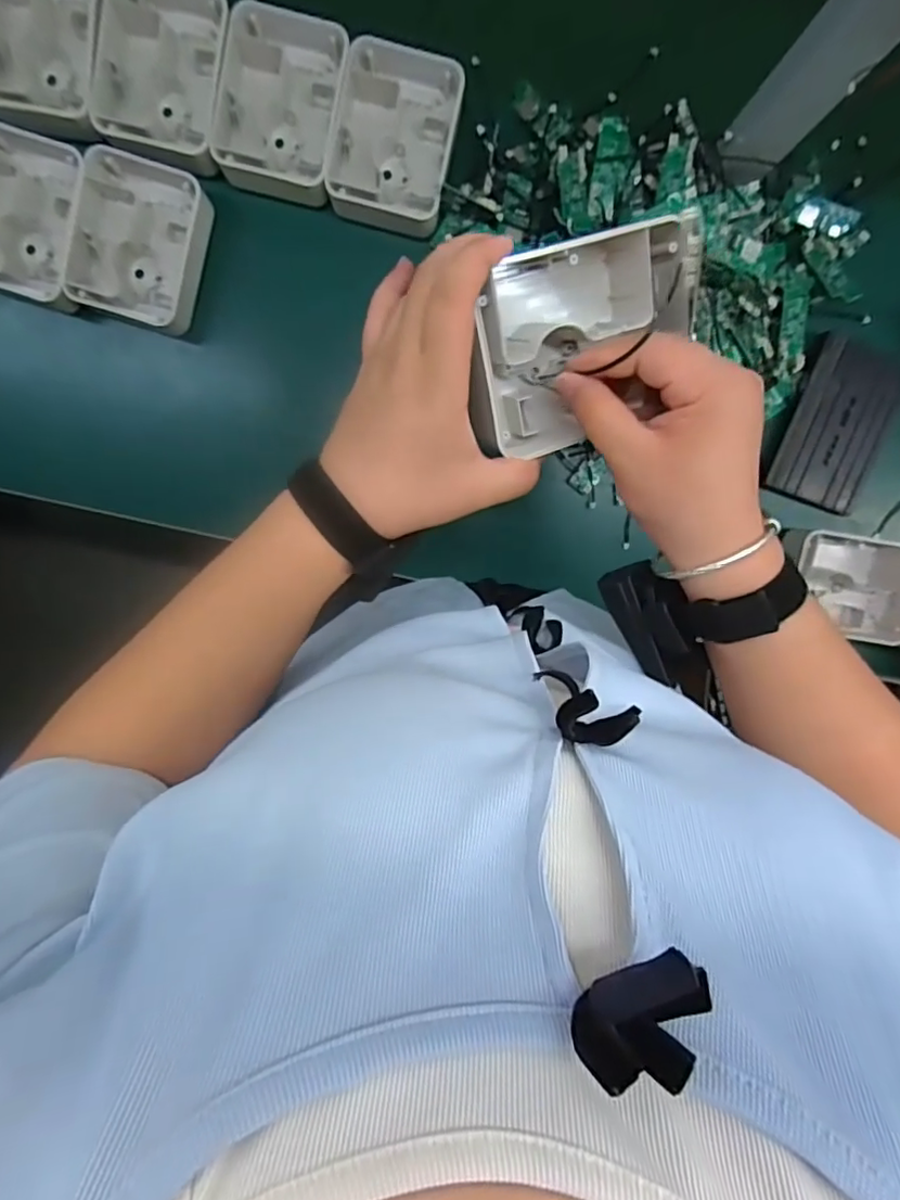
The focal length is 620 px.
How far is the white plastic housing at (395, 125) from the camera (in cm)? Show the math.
Edge pixels: (410, 48), (373, 226)
True span ≈ 15.8 cm
Span in pixels = √((410 - 373)² + (226 - 48)²) = 182 px
Distance = focal length × true span / span in pixels = 620 × 15.8 / 182 = 53.8 cm
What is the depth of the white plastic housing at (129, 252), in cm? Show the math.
Edge pixels: (154, 161), (120, 317)
True span ≈ 14.2 cm
Span in pixels = √((154 - 120)² + (317 - 161)²) = 160 px
Distance = focal length × true span / span in pixels = 620 × 14.2 / 160 = 55.0 cm
